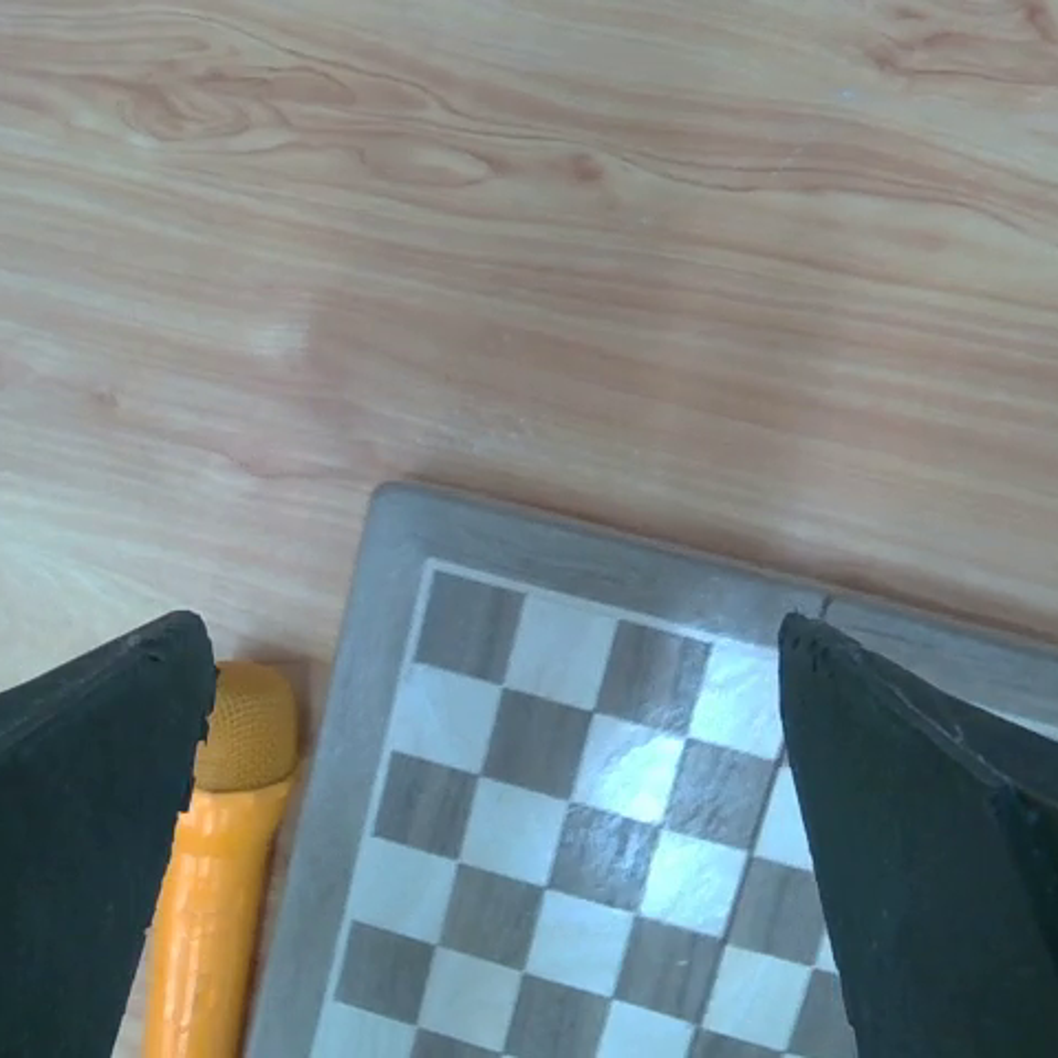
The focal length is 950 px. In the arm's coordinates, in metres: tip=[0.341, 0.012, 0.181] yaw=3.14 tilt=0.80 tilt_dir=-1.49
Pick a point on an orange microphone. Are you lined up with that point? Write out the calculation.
Orange microphone: at (206, 931)
Where the gripper would land if lowered straight down: (550, 541)
Error right in the image ≈ -0.114 m
Error up in the image ≈ -0.128 m
Image right, in the arm's axes = (cos(yaw), sin(yaw)) = (cos(3.14), sin(3.14)) = (-1.000, 0.002)
Image up, in the arm's axes = (-sin(yaw), cos(yaw)) = (-0.002, -1.000)
Move = error right × image right + error up × image up = -0.114 × (-1.000, 0.002) + (-0.128) × (-0.002, -1.000) = (0.114, 0.128) m
New position = tip + move = (0.341, 0.012) + (0.114, 0.128) = (0.455, 0.140) m
Length of the move = √(0.114² + 0.128²) = 0.171 m
Lined up (within 0.02 m)? 0.171 ≥ 0.02, so no
